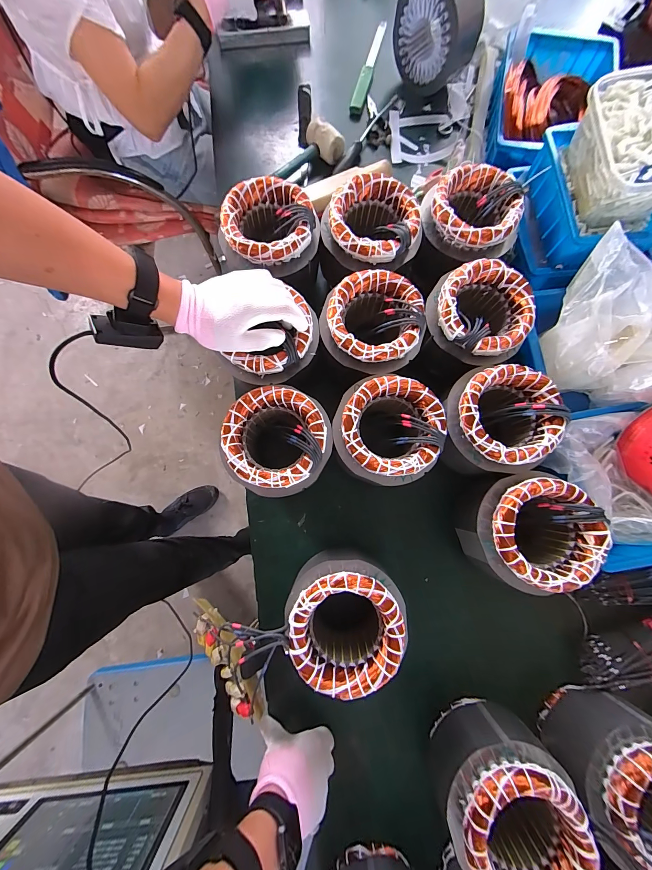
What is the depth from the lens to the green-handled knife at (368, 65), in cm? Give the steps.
Opposite edges: (385, 21), (352, 120)
True size across the line of sight ≈ 22.2 cm
Size in pixels = √((385 - 352)² + (120 - 21)²) = 104 px
Focal length ≈ 310 px
Depth = focal length · true size / size in pixels = 310 · 22.2 / 104 = 66.2 cm
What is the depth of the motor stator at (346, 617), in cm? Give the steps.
Opposite edges: (346, 552), (346, 701)
True size across the line of sight ≈ 19.5 cm
Size in pixels = 701 - 552 = 149 px
Depth = focal length · true size / size in pixels = 310 · 19.5 / 149 = 40.6 cm
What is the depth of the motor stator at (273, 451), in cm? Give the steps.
Opposite edges: (219, 441), (332, 441)
True size across the line of sight ≈ 16.7 cm
Size in pixels = 332 - 219 = 113 px
Depth = focal length · true size / size in pixels = 310 · 16.7 / 113 = 45.8 cm
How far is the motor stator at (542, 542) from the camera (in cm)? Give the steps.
Opposite edges: (456, 534), (611, 534)
True size across the line of sight ≈ 20.7 cm
Size in pixels = 611 - 456 = 155 px
Depth = focal length · true size / size in pixels = 310 · 20.7 / 155 = 41.4 cm
